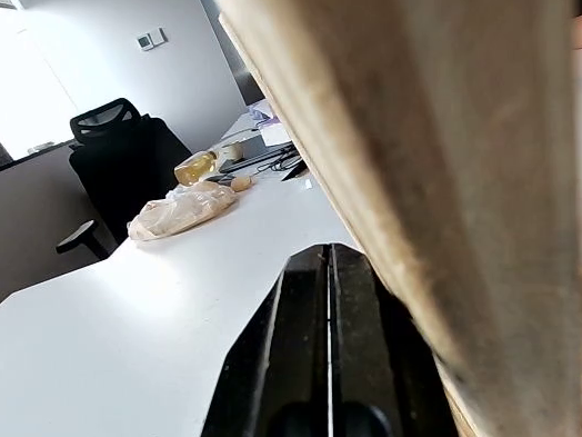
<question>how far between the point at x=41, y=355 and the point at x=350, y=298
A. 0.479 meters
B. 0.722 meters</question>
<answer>A. 0.479 meters</answer>
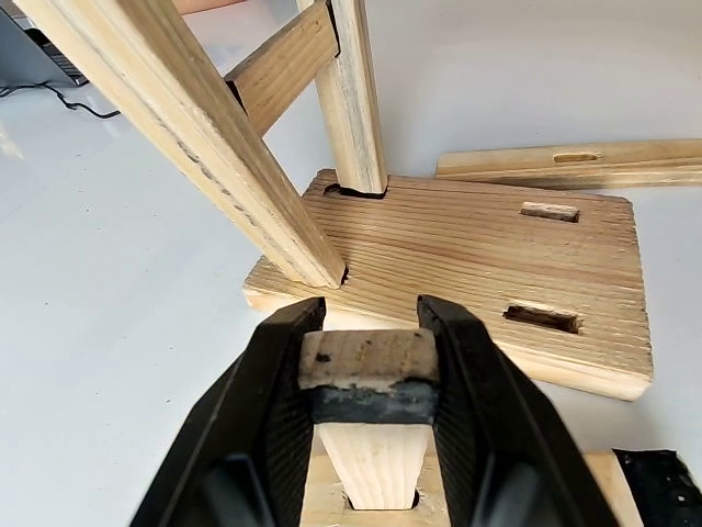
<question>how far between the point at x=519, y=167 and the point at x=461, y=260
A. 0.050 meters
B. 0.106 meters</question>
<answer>B. 0.106 meters</answer>
